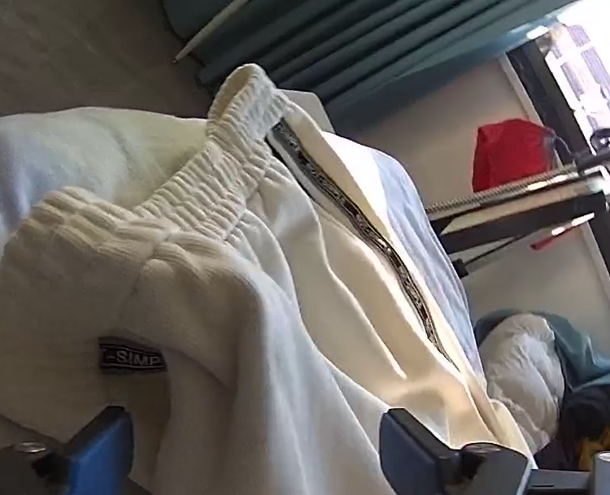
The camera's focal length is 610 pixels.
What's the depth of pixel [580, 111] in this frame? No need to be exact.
170 cm
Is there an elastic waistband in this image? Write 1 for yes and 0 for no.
1
